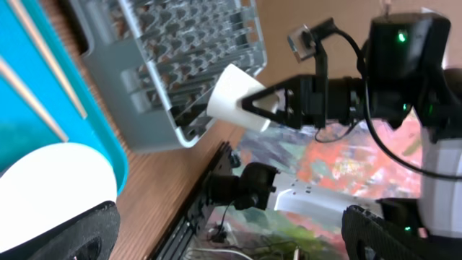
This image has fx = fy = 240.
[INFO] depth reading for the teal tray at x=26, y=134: 253 mm
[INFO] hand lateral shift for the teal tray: left: 224 mm
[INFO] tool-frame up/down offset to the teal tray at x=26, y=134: down: 43 mm
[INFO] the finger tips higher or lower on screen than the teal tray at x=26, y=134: lower
